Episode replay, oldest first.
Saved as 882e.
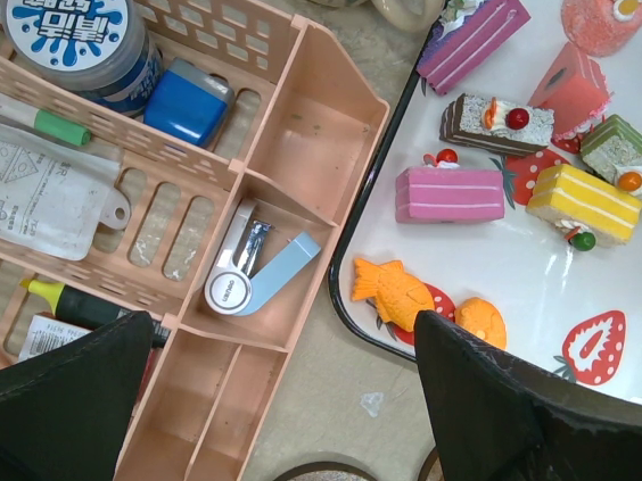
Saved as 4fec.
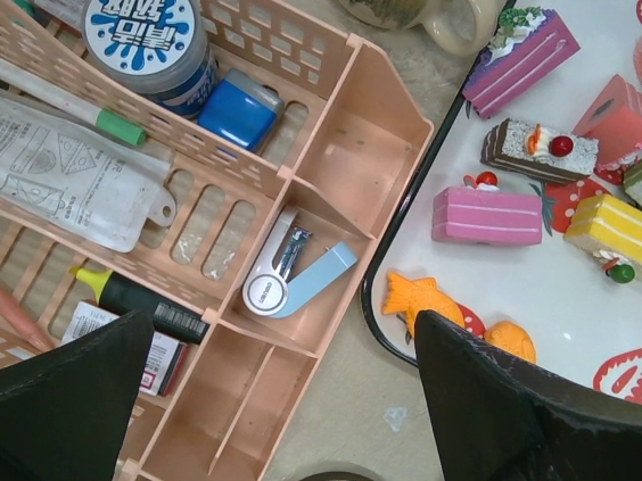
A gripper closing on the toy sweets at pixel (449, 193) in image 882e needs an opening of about 2.7 in.
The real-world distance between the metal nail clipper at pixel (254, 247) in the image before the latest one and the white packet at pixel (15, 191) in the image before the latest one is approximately 5.5 in.
